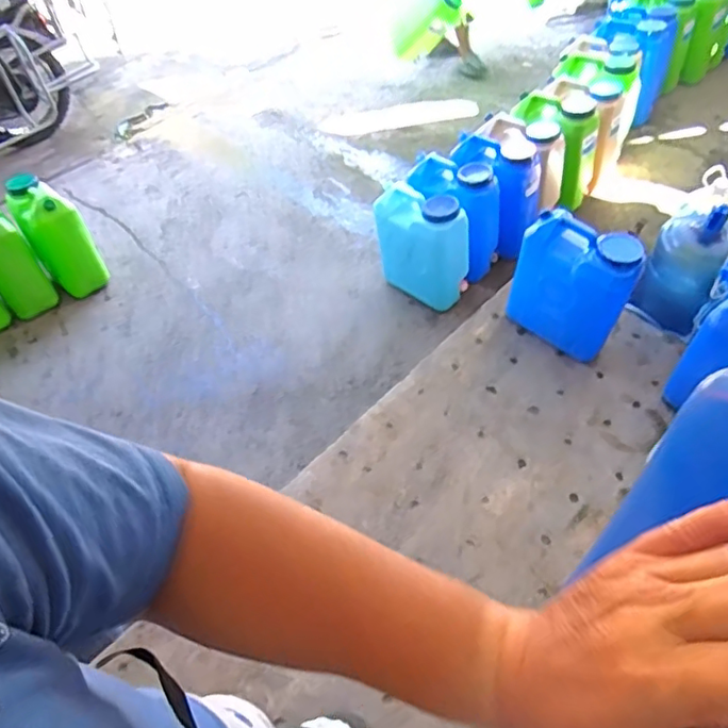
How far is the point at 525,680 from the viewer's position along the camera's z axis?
311 mm

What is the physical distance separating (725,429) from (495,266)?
2.098m

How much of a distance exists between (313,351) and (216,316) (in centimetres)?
44.6

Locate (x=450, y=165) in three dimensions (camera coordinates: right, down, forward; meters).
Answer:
(0.297, -0.679, 2.141)

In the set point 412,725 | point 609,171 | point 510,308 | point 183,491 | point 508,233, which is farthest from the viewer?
point 609,171

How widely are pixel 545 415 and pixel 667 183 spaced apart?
137.3 centimetres

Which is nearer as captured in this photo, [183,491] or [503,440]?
[183,491]

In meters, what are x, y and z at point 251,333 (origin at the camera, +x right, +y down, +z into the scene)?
(-0.414, -0.112, 2.309)

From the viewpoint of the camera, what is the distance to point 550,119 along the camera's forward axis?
2.244 meters

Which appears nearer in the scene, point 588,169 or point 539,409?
point 539,409

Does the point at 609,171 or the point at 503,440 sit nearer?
the point at 503,440

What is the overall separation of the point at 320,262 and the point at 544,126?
96.0 centimetres

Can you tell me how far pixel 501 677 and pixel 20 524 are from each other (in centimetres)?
24.2

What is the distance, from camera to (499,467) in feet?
5.615

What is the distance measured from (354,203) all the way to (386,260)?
658 millimetres

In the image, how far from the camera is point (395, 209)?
210.4cm

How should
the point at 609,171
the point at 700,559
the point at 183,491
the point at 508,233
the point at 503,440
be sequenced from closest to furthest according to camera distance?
the point at 700,559
the point at 183,491
the point at 503,440
the point at 508,233
the point at 609,171

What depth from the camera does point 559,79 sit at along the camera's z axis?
240.2 cm

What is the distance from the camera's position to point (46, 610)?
27.3 centimetres

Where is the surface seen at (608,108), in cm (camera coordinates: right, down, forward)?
(89.2, -93.5, 228.7)

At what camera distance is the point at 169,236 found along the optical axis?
2.747 meters

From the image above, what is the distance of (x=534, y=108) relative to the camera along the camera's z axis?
7.522 ft

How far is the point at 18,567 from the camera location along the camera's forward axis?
0.259 meters
